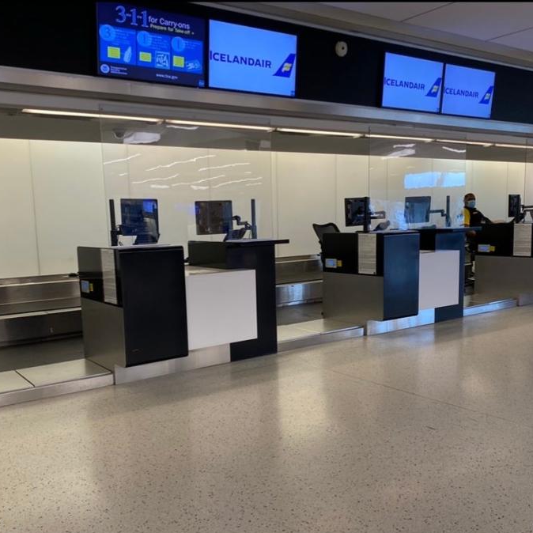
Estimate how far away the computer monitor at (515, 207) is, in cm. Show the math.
Opposite edges: (514, 194), (514, 217)
True size ≈ 33.1 cm
Size in the image = 217 - 194 = 23 px
Focal length ≈ 540 px
Depth = focal length · true size / size in the image = 540 · 33.1 / 23 = 777.1 cm
